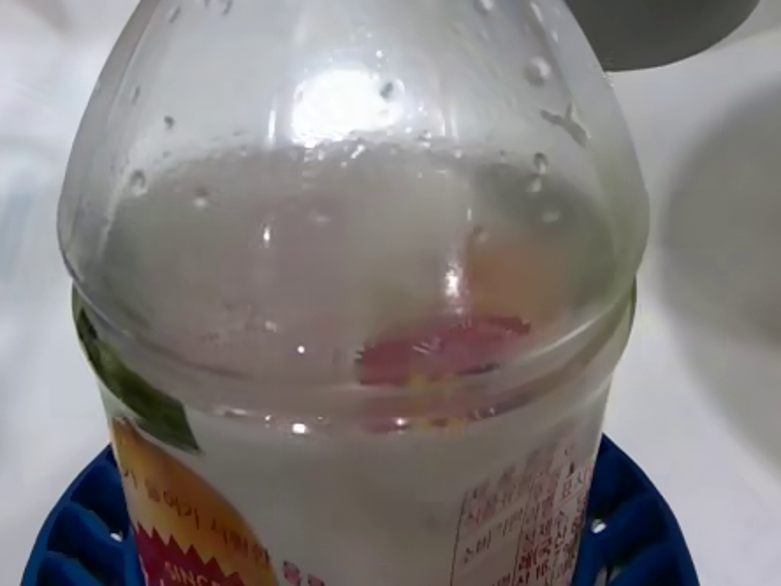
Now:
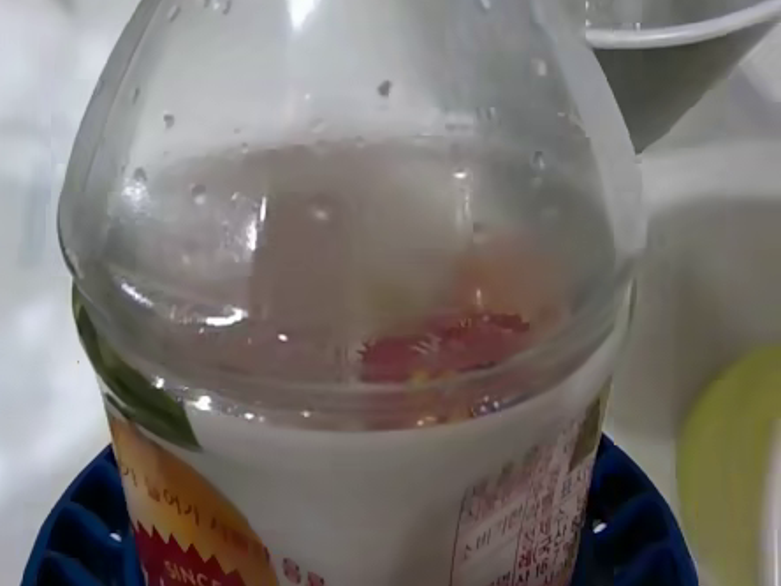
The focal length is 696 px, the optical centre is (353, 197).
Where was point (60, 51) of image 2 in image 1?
[54, 68]
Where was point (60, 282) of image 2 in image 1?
[34, 292]
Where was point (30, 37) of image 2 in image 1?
[24, 62]
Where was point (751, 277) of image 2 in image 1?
out of view
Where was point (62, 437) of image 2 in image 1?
[19, 481]
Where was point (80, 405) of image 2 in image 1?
[45, 435]
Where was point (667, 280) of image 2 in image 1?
out of view
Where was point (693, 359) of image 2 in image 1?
out of view
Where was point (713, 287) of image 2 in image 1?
out of view
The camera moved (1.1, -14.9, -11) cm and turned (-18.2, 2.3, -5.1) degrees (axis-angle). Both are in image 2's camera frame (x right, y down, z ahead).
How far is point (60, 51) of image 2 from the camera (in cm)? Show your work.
In image 1: (54, 68)
Lens distortion: small
Corrected for the turn = (54, 68) rotated by (18.2, -2.3, 5.1) degrees = (4, -223)
Shift in y = -223 - 51 = -274 px
Pixels from centre = -223 - 197 = -420 px
Depth = (focal length * move down - pixels from centre * move ahead) / shift = (696 * (-14.9) - (-420) * (-11)) / (-274) = (-10370.4 - 4620) / (-274) = -14990.4 / (-274) = 54.7 cm
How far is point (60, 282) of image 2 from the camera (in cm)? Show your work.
In image 1: (34, 292)
Lens distortion: small
Corrected for the turn = (34, 292) rotated by (18.2, -2.3, 5.1) degrees = (-3, 37)
Shift in y = 37 - 282 = -245 px
Pixels from centre = 37 - 197 = -160 px
Depth = (focal length * move down - pixels from centre * move ahead) / shift = (696 * (-14.9) - (-160) * (-11)) / (-245) = (-10370.4 - 1760) / (-245) = -12130.4 / (-245) = 49.5 cm
